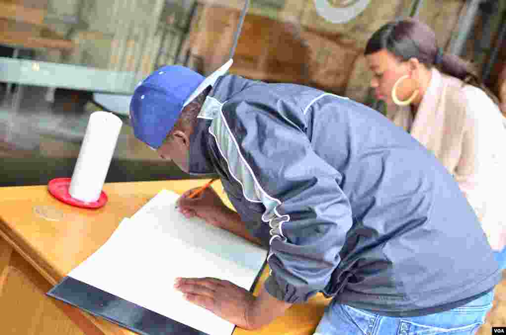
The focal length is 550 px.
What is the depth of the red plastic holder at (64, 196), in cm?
135.1
